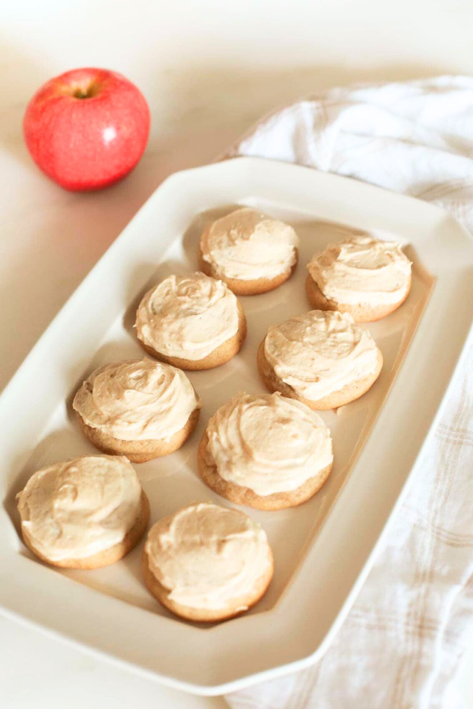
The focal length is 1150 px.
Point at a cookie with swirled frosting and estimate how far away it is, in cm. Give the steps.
Position in the image: (266, 451)
Edges: (199, 448), (333, 454)
Apparent span = √((333 - 199)² + (454 - 448)²) = 134 px
Actual span ≈ 6.6 cm
Distance from the camera = focal length · actual span / apparent span = 1150 · 6.6 / 134 = 56.6 cm
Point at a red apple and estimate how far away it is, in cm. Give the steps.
Position in the image: (87, 128)
Edges: (30, 152), (145, 103)
Apparent span = √((145 - 30)² + (152 - 103)²) = 125 px
Actual span ≈ 7.6 cm
Distance from the camera = focal length · actual span / apparent span = 1150 · 7.6 / 125 = 69.9 cm
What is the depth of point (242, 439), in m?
0.57
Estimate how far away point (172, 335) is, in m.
0.61
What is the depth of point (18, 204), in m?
0.73
